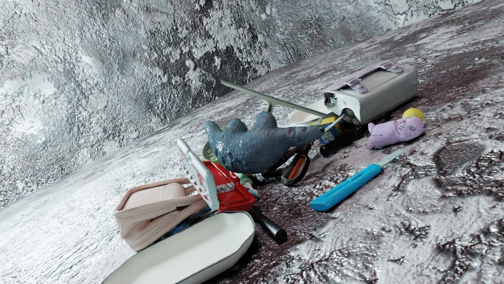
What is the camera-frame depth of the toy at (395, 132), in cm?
70.4
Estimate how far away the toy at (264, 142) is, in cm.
81.2
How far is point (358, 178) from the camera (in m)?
0.599
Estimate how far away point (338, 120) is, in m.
0.869
